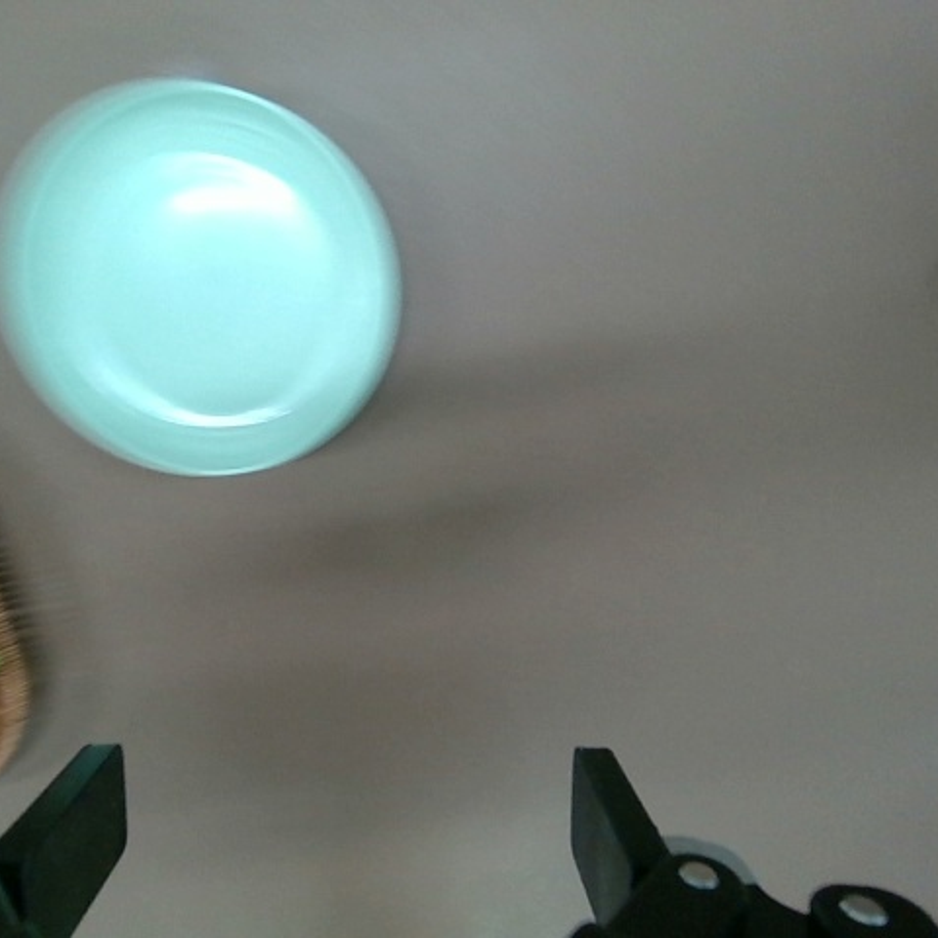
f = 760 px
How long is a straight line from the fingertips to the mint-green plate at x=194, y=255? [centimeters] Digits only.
31.5
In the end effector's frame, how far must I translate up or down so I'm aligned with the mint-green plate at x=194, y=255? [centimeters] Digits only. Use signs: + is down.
-15.9
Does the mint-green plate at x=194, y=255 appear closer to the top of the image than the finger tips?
yes
